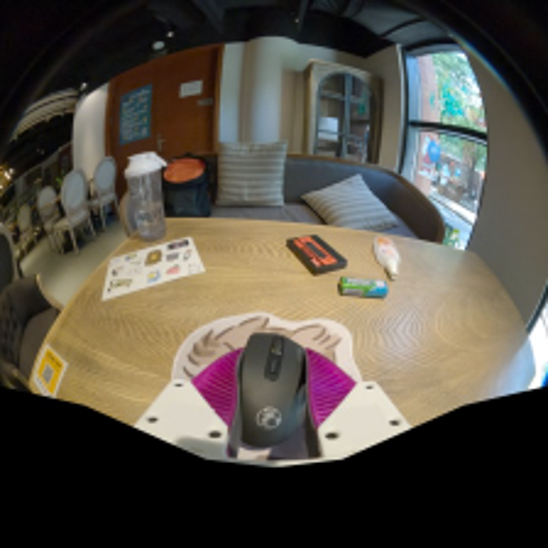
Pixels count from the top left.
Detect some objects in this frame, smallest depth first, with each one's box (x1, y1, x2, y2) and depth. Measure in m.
green cylindrical package: [338, 276, 389, 298]; 0.343 m
clear plastic water bottle: [125, 152, 166, 240]; 0.364 m
sticker sheet: [103, 237, 206, 301]; 0.421 m
white plastic bottle: [374, 235, 401, 281]; 0.425 m
black red cassette box: [286, 235, 347, 274]; 0.430 m
black bag: [161, 154, 213, 218]; 1.070 m
striped pillow: [301, 174, 399, 232]; 1.159 m
striped pillow: [215, 142, 286, 206]; 1.219 m

